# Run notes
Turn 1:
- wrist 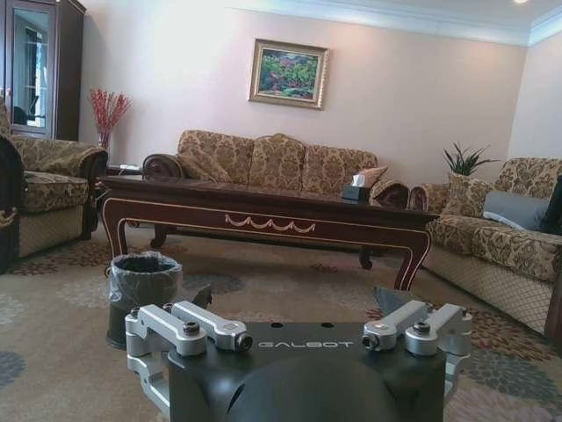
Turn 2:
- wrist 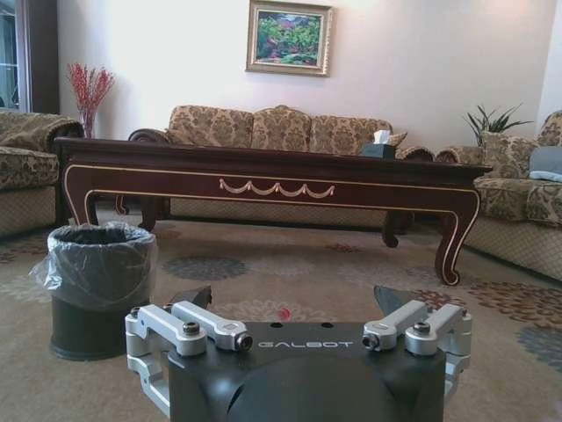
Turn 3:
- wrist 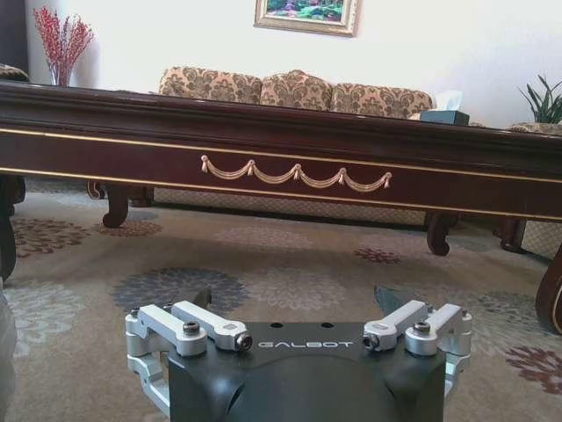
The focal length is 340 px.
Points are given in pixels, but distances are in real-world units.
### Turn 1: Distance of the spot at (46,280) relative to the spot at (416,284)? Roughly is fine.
2.1 m

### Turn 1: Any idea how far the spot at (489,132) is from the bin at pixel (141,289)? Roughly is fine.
4.1 m

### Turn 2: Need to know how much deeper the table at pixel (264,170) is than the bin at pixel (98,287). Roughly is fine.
0.6 m

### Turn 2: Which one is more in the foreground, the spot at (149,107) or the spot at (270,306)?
The spot at (270,306)

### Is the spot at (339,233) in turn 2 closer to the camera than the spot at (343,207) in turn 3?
No

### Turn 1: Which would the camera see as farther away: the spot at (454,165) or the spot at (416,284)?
The spot at (454,165)

